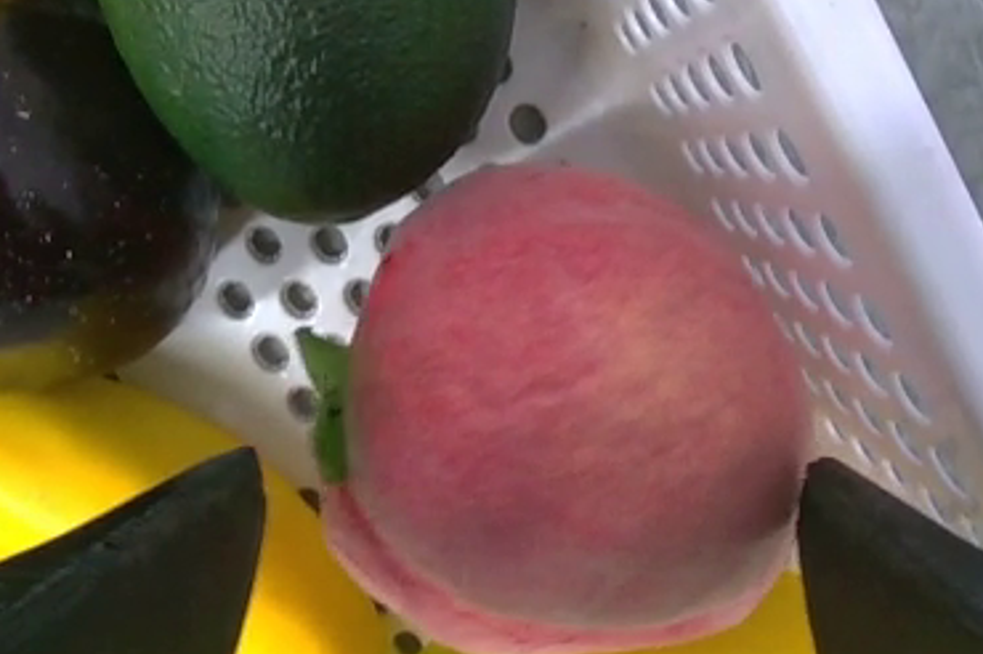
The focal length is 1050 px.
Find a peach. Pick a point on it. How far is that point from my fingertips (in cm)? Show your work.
Where the fingertips would meet: at (522, 483), depth ≈ 14.9 cm
Peach: at (567, 437), depth ≈ 12.4 cm
Forward = object depth - fingertip depth = 12.4 - 14.9 = -2.5 cm
Right of the fingertips ≈ 0.6 cm
Down from the fingertips ≈ -0.8 cm
Distance = sqrt(forward^2 + right^2 + down^2) = sqrt((-2.5)^2 + 0.6^2 + (-0.8)^2) = 2.7 cm
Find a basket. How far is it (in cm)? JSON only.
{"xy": [708, 54], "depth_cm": 13.2}
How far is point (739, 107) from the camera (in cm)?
13.2
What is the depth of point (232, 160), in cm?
14.6
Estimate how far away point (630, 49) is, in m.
0.169
